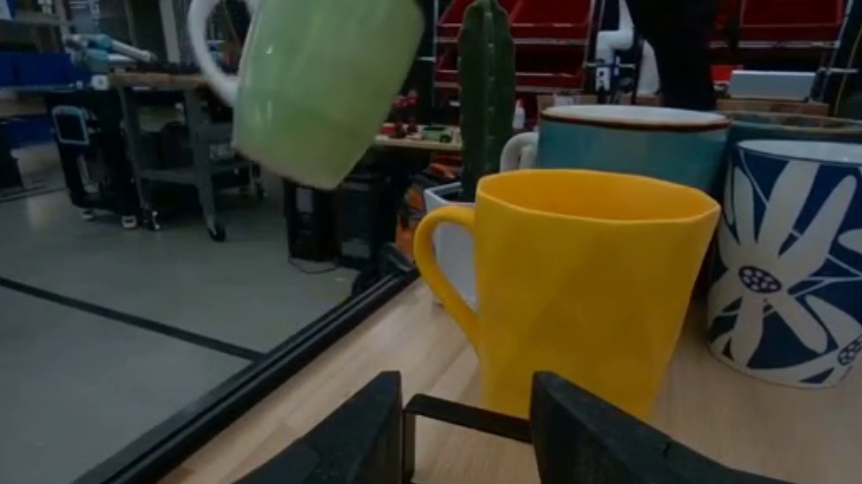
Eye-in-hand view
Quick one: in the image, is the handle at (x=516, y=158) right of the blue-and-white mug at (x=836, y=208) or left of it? Left
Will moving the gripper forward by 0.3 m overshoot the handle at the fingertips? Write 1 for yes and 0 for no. 1
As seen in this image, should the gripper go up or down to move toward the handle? Up
